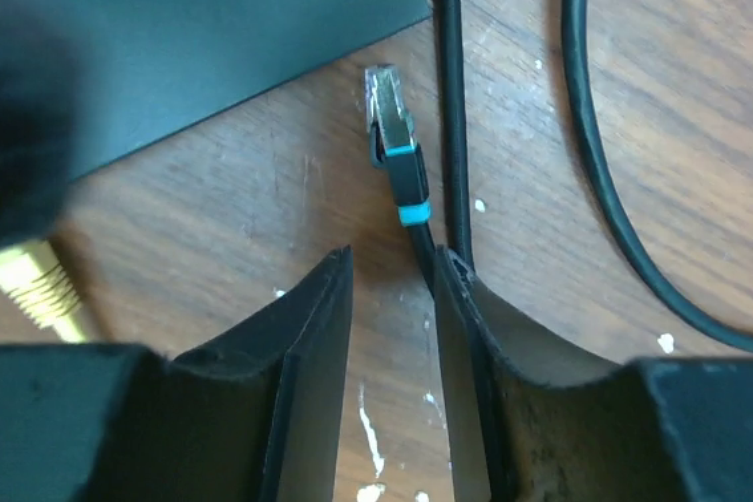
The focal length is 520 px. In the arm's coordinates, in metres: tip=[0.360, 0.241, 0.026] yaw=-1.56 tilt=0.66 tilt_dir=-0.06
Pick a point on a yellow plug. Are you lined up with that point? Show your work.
Yellow plug: pixel (27, 271)
Spot straight below the gripper: (389, 243)
Error right in the image ~ -0.100 m
Error up in the image ~ -0.001 m
Image right, in the arm's axes = (cos(yaw), sin(yaw)) = (cos(-1.56), sin(-1.56)) = (0.011, -1.000)
Image up, in the arm's axes = (-sin(yaw), cos(yaw)) = (1.000, 0.011)
Move = error right * image right + error up * image up = -0.100 * (0.011, -1.000) + (-0.001) * (1.000, 0.011) = (-0.002, 0.100) m
Target = tip + move = (0.360, 0.241) + (-0.002, 0.100) = (0.358, 0.341) m
Length of the move = sqrt((-0.002)**2 + 0.100**2) = 0.100 m
Lined up (within 0.02 m)? 0.100 >= 0.02, so no
